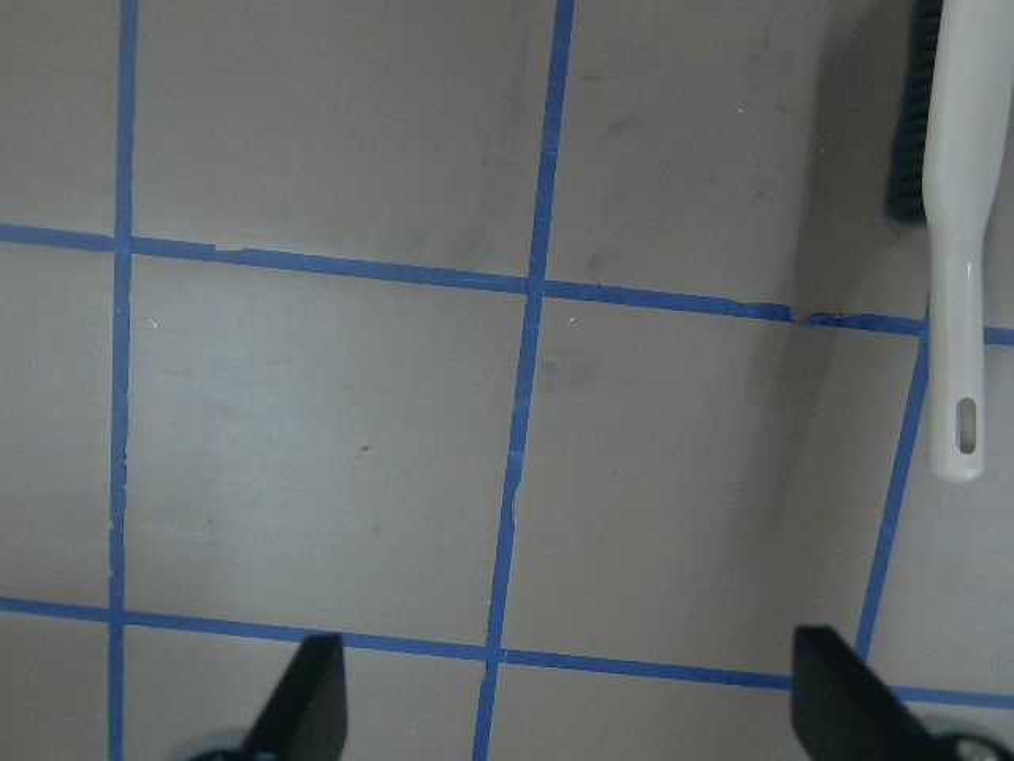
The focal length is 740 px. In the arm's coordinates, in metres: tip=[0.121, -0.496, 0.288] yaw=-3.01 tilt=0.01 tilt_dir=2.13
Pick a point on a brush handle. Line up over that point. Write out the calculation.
Brush handle: pixel (973, 70)
Going straight down, the gripper lands at: (532, 423)
Offset right in the picture ~ 0.220 m
Offset up in the picture ~ 0.182 m
Picture right, in the arm's axes = (cos(yaw), sin(yaw)) = (cos(-3.01), sin(-3.01)) = (-0.991, -0.131)
Picture up, in the arm's axes = (-sin(yaw), cos(yaw)) = (0.131, -0.991)
Move = offset right * picture right + offset up * picture up = 0.220 * (-0.991, -0.131) + 0.182 * (0.131, -0.991) = (-0.194, -0.209) m
New position = tip + move = (0.121, -0.496) + (-0.194, -0.209) = (-0.073, -0.705) m
Length of the move = sqrt((-0.194)**2 + (-0.209)**2) = 0.285 m
Lined up before moving (within 0.02 m)? 0.285 >= 0.02, so no
